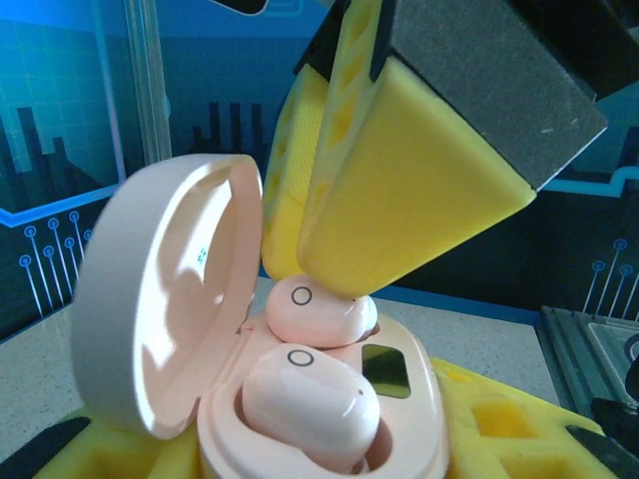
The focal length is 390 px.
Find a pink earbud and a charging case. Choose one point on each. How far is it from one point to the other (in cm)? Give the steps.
Pink earbud: at (305, 399), depth ~ 6.0 cm
Charging case: at (136, 298), depth ~ 5.2 cm
Difference across the image ~ 2.8 cm
Depth difference = 6.0 - 5.2 = 0.8 cm
Distance = sqrt(difference across the image**2 + depth difference**2) = sqrt(2.8**2 + 0.8**2) = 2.9 cm
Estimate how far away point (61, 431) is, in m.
0.063
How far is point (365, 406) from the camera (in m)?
0.061
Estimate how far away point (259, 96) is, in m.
0.669
